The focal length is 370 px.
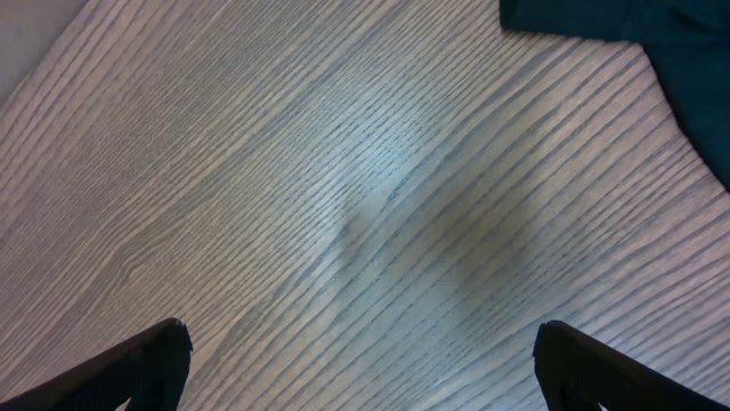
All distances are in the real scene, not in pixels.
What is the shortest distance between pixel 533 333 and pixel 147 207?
28.7cm

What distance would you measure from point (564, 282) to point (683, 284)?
0.067 metres

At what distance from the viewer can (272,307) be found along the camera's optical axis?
0.872 ft

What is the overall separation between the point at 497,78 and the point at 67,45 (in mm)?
320

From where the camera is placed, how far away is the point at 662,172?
0.719 ft

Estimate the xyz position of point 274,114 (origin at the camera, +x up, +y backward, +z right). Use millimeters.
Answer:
(62, -258, -61)

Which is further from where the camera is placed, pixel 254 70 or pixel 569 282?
pixel 254 70

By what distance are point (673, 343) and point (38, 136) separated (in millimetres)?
474

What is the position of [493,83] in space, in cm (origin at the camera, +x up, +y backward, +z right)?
(7.6, -23.3, 8.3)

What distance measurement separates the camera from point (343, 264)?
0.255 m

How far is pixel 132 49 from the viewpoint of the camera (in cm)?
27.4

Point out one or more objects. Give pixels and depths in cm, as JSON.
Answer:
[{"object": "dark blue-green cloth", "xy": [639, 33], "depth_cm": 21.3}]

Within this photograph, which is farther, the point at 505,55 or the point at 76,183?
the point at 76,183

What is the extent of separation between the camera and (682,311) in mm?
221

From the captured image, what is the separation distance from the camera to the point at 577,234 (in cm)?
22.9

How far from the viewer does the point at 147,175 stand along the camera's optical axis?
277mm

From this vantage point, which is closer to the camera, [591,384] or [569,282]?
[591,384]

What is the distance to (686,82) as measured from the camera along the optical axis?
211mm
